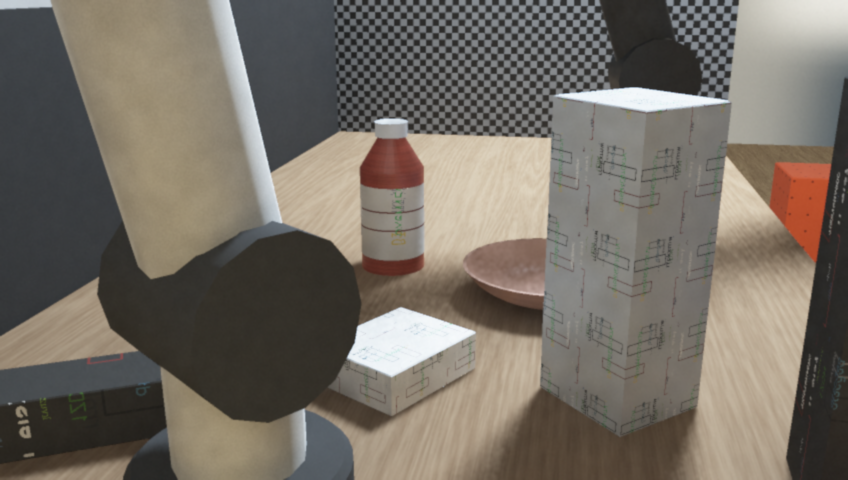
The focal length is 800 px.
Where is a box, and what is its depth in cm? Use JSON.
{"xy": [404, 360], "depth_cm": 51.4}
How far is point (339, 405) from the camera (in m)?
0.516
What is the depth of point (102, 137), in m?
0.317
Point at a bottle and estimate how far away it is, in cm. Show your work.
Location: (392, 203)
Edge pixels: (391, 119), (391, 275)
Apparent size = 275 - 119 = 156 px
Physical size ≈ 14.3 cm
Distance = focal length × physical size / apparent size = 800 × 14.3 / 156 = 73.3 cm
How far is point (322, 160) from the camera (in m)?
1.236
